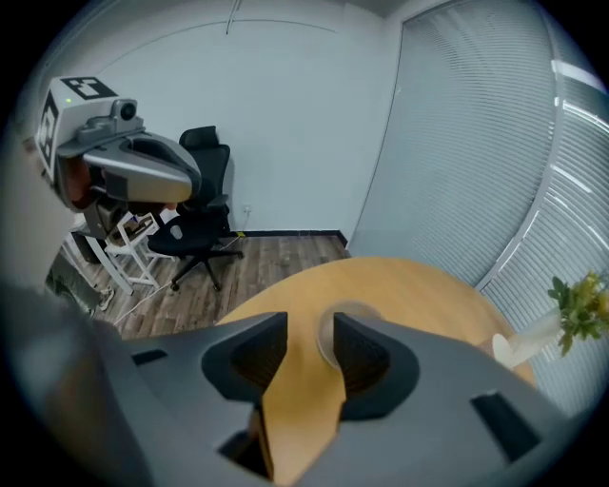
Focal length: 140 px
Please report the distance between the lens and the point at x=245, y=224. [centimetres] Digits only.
148.1
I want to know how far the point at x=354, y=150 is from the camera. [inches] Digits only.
43.3
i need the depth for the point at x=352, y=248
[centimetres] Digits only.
153.6
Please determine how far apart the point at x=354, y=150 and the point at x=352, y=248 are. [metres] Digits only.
0.976
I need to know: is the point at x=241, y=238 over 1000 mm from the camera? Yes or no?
yes
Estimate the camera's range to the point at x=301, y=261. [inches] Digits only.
54.9
